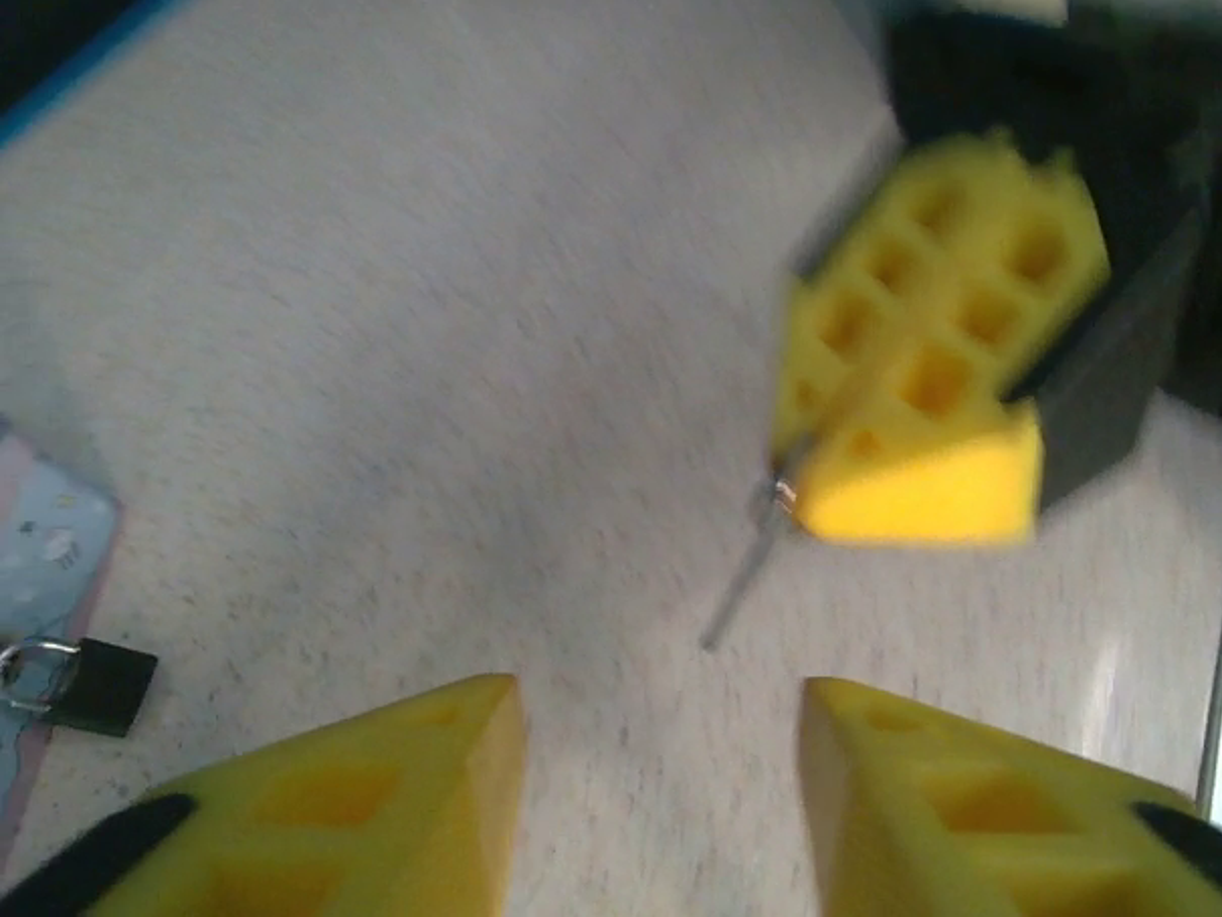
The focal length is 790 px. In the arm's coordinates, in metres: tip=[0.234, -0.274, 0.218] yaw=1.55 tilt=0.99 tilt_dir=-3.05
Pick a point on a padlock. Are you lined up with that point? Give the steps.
Padlock: at (81, 685)
Where the gripper would land if lowered straight down: (759, 830)
Error right in the picture ≈ -0.251 m
Error up in the picture ≈ 0.048 m
Picture right, in the arm's axes = (cos(yaw), sin(yaw)) = (cos(1.55), sin(1.55)) = (0.021, 1.000)
Picture up, in the arm's axes = (-sin(yaw), cos(yaw)) = (-1.000, 0.021)
Move = error right * picture right + error up * picture up = -0.251 * (0.021, 1.000) + 0.048 * (-1.000, 0.021) = (-0.053, -0.250) m
Target = tip + move = (0.234, -0.274) + (-0.053, -0.250) = (0.181, -0.524) m
Length of the move = sqrt((-0.053)^2 + (-0.250)^2) = 0.256 m
Lined up (within 0.02 m)? 0.256 >= 0.02, so no
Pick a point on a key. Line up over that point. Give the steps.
Key: at (744, 574)
Where the gripper would land if lowered straight down: (759, 830)
Error right in the picture ≈ 0.000 m
Error up in the picture ≈ 0.095 m
Picture right, in the arm's axes = (cos(yaw), sin(yaw)) = (cos(1.55), sin(1.55)) = (0.021, 1.000)
Picture up, in the arm's axes = (-sin(yaw), cos(yaw)) = (-1.000, 0.021)
Move = error right * picture right + error up * picture up = 0.000 * (0.021, 1.000) + 0.095 * (-1.000, 0.021) = (-0.095, 0.002) m
Target = tip + move = (0.234, -0.274) + (-0.095, 0.002) = (0.139, -0.272) m
Length of the move = sqrt((-0.095)^2 + 0.002^2) = 0.095 m
Lined up to begin with (within 0.02 m)? 0.095 >= 0.02, so no
